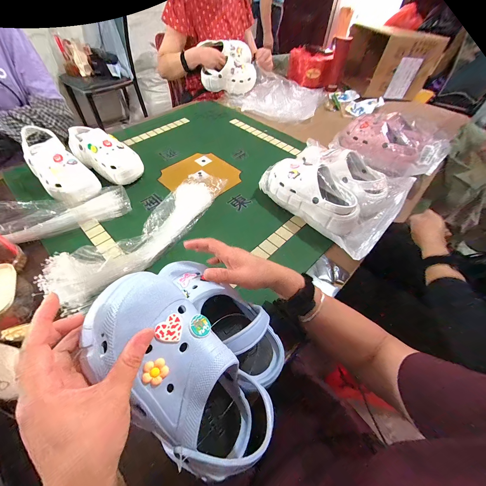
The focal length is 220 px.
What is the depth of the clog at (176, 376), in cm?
22.7
